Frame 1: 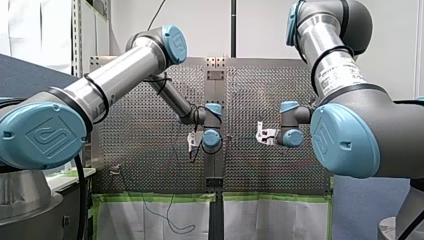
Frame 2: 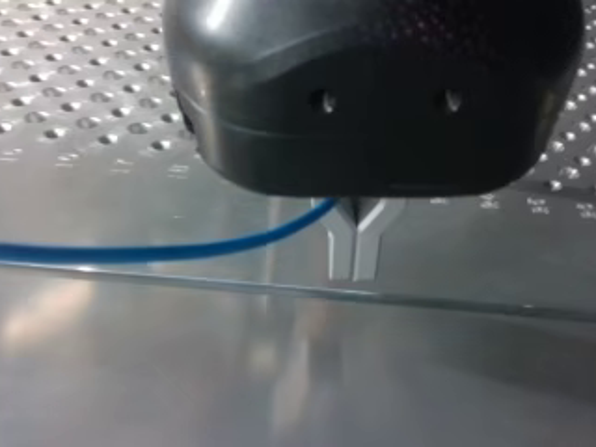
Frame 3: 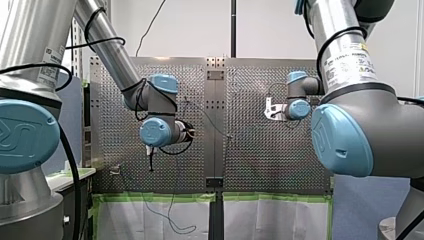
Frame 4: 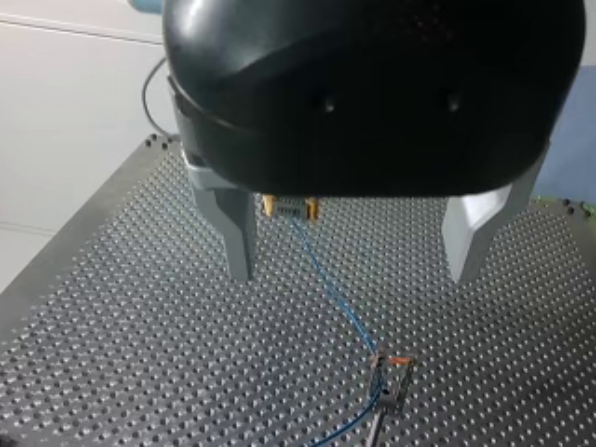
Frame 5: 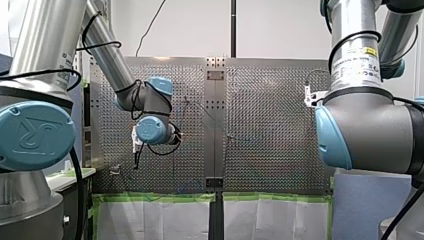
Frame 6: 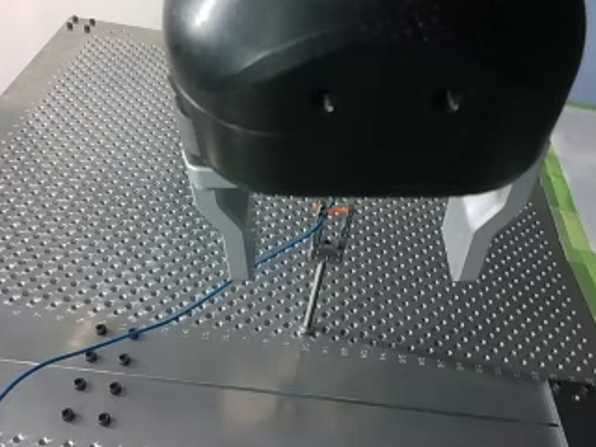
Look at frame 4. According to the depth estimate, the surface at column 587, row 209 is 100.6 cm from the camera.
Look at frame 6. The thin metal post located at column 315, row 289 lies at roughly 54.0 cm from the camera.
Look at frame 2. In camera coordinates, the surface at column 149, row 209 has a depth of 19.6 cm.
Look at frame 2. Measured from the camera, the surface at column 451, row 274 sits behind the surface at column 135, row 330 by 3.0 cm.
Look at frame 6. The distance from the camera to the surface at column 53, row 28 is 154.6 cm.
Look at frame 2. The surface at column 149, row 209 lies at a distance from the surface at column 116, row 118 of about 5.9 cm.
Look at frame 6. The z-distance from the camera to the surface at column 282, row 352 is 55.4 cm.
